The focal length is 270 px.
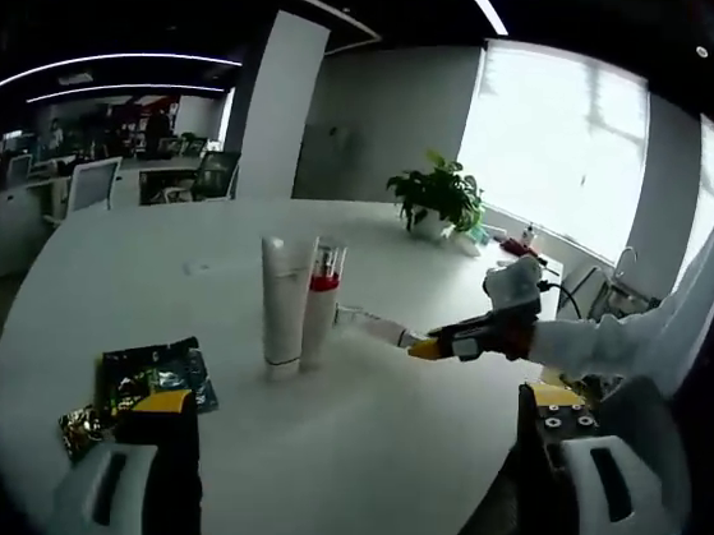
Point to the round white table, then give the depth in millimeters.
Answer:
(368, 471), 209 millimeters

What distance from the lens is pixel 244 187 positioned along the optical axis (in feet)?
8.795

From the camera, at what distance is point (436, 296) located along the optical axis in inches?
23.59

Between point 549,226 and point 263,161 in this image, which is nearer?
point 549,226

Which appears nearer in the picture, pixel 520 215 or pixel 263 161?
pixel 520 215

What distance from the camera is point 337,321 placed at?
1.392 ft

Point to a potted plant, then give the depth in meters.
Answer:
(437,197), 0.973 meters

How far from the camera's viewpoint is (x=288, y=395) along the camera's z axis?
0.923 feet

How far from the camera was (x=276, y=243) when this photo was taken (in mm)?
228

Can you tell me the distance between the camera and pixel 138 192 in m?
1.584

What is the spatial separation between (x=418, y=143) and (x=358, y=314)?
8.916ft

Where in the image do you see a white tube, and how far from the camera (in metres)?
[281,308], 0.253 metres

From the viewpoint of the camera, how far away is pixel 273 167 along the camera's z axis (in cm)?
283.6

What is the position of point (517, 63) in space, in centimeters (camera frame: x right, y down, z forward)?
(157.6, -201.1, 170.7)

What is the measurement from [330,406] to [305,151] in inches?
161.90

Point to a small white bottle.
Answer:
[372,328]

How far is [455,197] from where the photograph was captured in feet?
3.143

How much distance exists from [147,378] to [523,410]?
13.91 inches

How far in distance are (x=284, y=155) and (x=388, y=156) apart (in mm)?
1212

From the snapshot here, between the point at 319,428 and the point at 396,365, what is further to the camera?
the point at 396,365

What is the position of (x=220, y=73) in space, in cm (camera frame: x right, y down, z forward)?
(-279.0, -393.2, 388.1)
